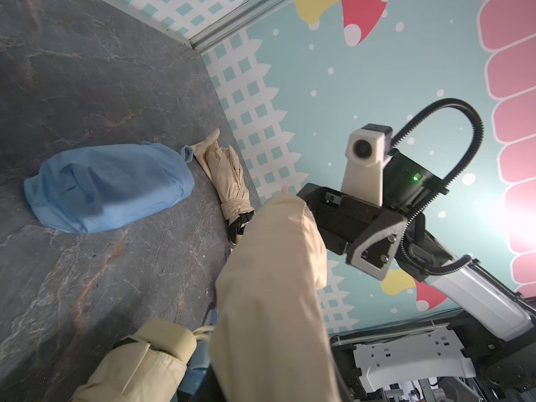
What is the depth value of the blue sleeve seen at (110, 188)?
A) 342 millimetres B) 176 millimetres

B)

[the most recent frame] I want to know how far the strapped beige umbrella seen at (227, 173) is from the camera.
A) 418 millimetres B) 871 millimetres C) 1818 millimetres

A)

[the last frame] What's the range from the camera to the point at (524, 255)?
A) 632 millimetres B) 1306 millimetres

A)

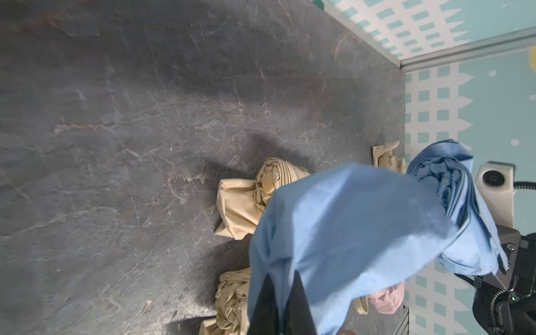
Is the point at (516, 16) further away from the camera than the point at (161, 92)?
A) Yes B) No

A)

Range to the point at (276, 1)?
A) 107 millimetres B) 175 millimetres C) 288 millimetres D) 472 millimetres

C)

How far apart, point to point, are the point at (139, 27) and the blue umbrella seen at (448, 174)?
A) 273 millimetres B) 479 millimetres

A)

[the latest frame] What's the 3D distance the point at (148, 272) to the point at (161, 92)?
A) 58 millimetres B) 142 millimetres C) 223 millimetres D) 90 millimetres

B)

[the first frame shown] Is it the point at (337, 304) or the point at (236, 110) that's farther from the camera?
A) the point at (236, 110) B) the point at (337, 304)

B)

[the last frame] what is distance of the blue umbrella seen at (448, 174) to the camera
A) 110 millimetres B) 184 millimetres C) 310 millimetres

B)

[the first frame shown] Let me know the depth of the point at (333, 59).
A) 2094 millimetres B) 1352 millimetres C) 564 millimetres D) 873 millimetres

C)

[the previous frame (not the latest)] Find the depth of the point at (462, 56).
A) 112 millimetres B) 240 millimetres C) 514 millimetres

C)

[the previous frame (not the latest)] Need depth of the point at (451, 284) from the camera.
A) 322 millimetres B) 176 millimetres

A)

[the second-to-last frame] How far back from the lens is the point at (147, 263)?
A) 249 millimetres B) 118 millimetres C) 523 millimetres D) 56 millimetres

A)

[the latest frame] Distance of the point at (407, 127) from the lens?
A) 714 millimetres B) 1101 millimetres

A)

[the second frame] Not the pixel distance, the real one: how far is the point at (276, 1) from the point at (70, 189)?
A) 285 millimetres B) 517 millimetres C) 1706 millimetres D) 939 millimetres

A)

